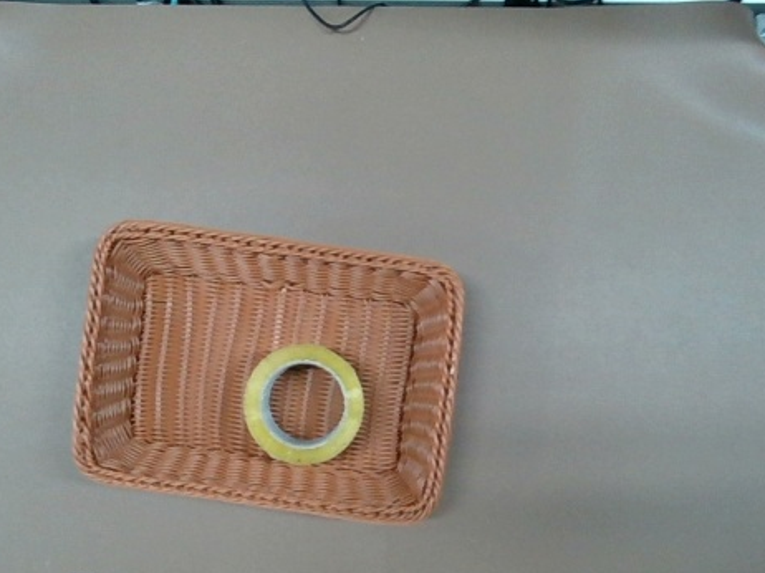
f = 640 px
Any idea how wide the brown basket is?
about 13.4 in
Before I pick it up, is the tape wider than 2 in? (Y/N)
Y
